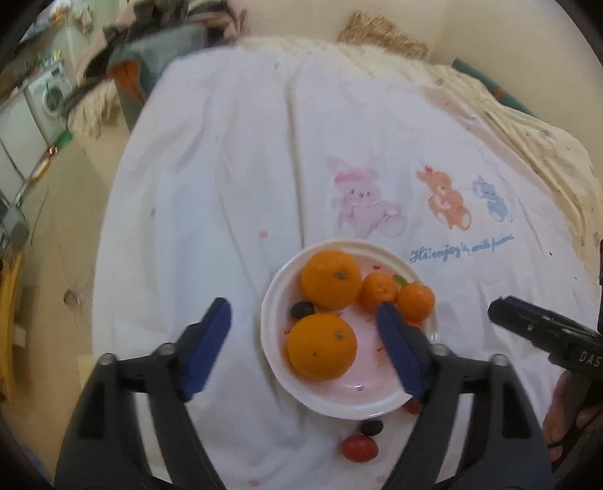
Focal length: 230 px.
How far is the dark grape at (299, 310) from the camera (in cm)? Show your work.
Real size ≈ 2.5 cm
Opposite edges: (290, 314), (313, 305)
Apparent size = √((313 - 290)² + (314 - 305)²) = 25 px
Depth = focal length · real size / apparent size = 230 · 2.5 / 25 = 23.0 cm
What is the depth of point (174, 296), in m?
0.20
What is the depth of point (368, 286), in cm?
24.0
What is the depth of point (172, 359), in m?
0.07
